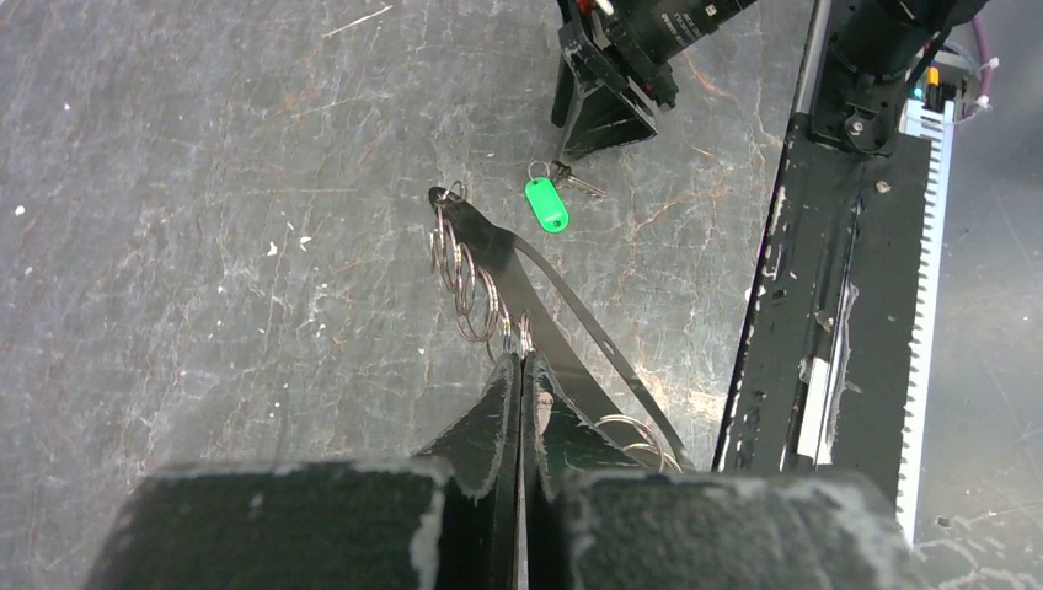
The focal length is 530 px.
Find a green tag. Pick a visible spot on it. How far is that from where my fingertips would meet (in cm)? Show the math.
Where the fingertips would meet: pixel (523, 363), depth ≈ 14.9 cm
Green tag: pixel (541, 193), depth ≈ 41.5 cm
Forward = object depth - fingertip depth = 41.5 - 14.9 = 26.6 cm
Right of the fingertips ≈ 1.1 cm
Down from the fingertips ≈ -9.9 cm
Straight-line distance = √(forward² + right² + down²) = √(26.6² + 1.1² + (-9.9)²) = 28.4 cm
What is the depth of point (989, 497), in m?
0.343
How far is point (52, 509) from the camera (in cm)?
33.6
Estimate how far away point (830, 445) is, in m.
0.354
